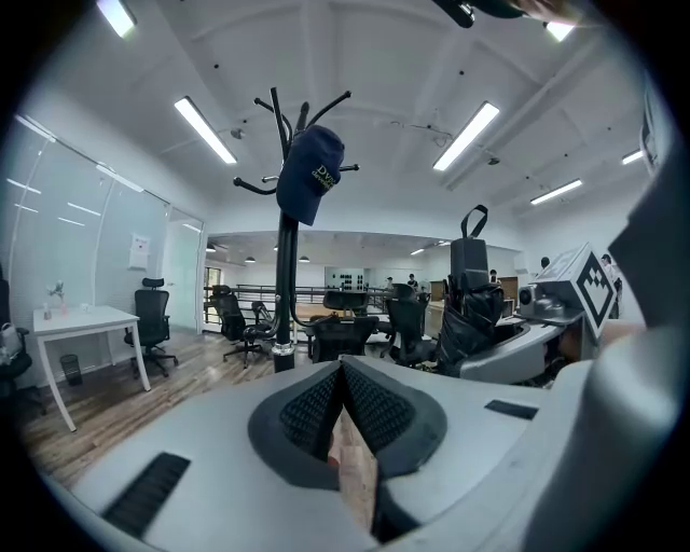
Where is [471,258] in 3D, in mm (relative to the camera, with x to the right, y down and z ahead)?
(120, -17, 131)

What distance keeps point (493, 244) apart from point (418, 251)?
74.85 inches

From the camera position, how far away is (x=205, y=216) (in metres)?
2.763

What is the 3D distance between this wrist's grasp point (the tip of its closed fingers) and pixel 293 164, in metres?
0.363

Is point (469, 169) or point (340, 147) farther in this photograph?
point (469, 169)

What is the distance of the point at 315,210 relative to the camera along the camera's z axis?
0.370 metres

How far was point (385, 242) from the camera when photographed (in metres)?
4.098

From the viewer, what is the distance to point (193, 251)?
2637 millimetres

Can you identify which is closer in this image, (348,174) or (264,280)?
(348,174)

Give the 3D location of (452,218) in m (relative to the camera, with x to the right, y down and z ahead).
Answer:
(2.370, -1.279, 3.120)

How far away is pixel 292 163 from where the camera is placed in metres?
0.296

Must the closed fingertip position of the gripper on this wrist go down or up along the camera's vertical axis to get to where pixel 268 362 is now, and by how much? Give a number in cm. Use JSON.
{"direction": "down", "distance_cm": 118.2}

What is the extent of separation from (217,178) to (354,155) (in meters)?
2.821

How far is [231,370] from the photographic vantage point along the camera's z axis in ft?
5.481

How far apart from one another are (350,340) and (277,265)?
1.116m

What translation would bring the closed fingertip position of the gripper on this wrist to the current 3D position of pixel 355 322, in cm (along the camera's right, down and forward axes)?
(6.6, 29.3, 106.0)

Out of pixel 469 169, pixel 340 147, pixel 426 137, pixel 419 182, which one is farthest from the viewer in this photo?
pixel 419 182

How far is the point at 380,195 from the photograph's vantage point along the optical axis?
3.025 meters

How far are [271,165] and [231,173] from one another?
90.7 cm

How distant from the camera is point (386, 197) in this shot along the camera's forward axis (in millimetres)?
3034

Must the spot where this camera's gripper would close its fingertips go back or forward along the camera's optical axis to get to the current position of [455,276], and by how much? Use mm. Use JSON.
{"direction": "forward", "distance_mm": 33}

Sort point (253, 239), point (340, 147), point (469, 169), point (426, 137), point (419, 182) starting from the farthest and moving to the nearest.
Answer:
1. point (253, 239)
2. point (419, 182)
3. point (469, 169)
4. point (426, 137)
5. point (340, 147)

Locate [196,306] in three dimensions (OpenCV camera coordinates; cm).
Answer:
(-313.6, 65.3, 271.1)

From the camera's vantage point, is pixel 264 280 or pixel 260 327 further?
pixel 264 280

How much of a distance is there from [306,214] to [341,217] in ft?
9.376

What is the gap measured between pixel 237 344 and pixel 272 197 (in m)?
2.847

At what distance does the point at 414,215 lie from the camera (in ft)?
10.120
